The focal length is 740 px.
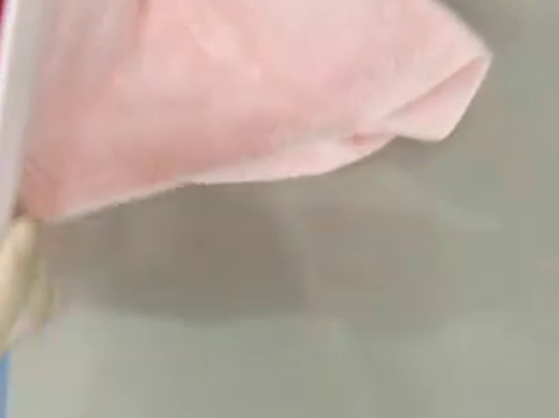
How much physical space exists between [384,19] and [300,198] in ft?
0.536

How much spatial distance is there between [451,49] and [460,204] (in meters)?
0.121

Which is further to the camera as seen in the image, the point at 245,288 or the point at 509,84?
the point at 245,288

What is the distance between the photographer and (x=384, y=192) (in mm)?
590

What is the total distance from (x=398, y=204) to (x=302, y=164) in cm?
8.5

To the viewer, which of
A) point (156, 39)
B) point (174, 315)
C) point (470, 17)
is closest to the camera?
point (156, 39)

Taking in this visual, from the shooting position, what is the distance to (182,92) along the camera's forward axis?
1.708 ft

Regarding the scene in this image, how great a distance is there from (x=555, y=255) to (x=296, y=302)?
21.3 cm

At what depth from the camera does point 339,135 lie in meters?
0.546

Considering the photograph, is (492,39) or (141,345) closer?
(492,39)

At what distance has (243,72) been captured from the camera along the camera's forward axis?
0.539m

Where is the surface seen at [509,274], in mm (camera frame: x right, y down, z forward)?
(177, 48, 552)

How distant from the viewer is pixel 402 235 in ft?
1.910

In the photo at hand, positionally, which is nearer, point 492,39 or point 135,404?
point 492,39

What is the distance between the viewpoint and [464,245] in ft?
1.855

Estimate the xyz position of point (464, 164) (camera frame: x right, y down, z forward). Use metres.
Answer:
(0.145, -0.037, 0.570)

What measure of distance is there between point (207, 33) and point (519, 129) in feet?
0.816

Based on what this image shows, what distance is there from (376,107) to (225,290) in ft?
0.682

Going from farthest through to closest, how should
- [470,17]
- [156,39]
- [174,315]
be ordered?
1. [174,315]
2. [470,17]
3. [156,39]

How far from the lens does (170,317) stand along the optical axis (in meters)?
0.643

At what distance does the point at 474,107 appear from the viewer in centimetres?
57.2

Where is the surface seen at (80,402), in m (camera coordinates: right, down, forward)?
(-0.189, 0.182, 0.667)

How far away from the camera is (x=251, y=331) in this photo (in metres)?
0.617
